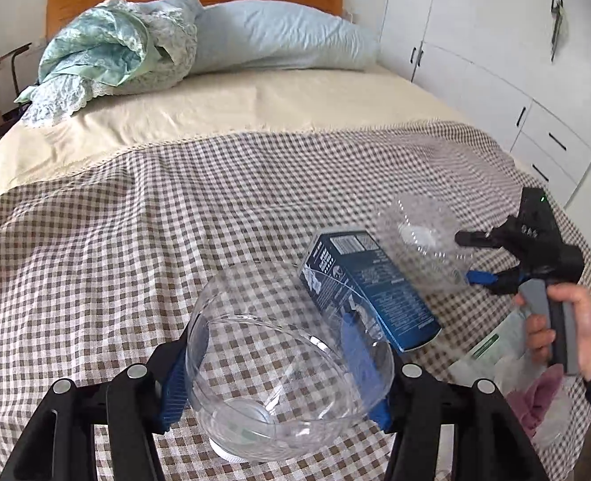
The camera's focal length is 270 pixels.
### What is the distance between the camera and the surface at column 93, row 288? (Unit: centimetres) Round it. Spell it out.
Twenty-one centimetres.

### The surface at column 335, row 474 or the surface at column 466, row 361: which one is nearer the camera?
The surface at column 335, row 474.

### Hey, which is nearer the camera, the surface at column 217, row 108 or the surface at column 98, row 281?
The surface at column 98, row 281.

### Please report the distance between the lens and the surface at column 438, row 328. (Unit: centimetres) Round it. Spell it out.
Twenty centimetres.

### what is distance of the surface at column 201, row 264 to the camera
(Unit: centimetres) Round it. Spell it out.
Twenty-six centimetres.

